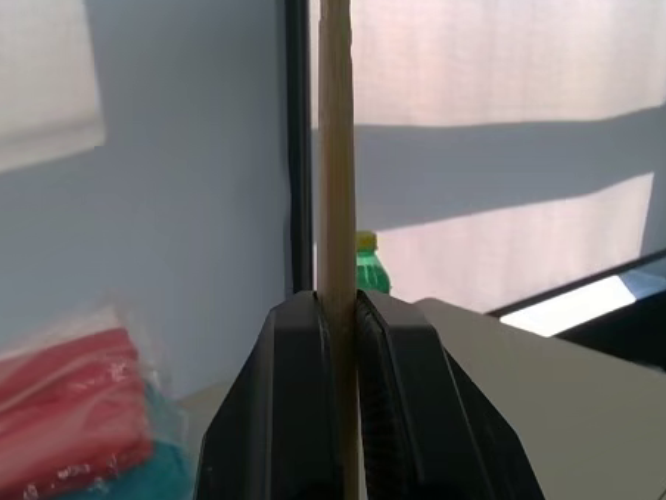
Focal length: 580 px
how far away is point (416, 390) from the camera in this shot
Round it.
0.07 m

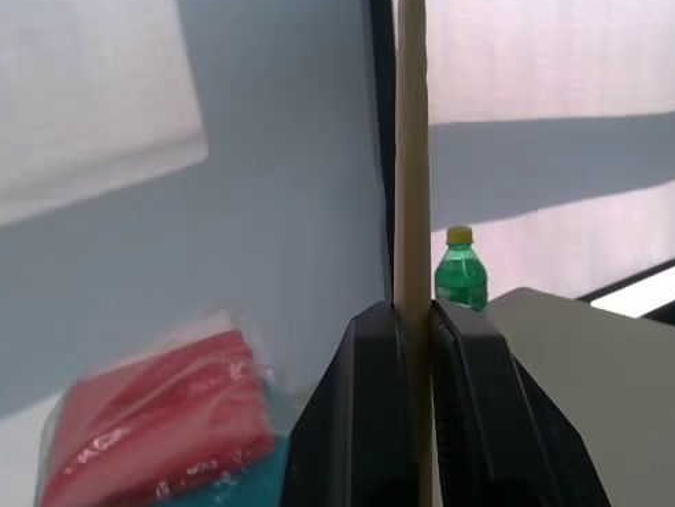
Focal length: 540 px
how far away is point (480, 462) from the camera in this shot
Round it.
0.06 m

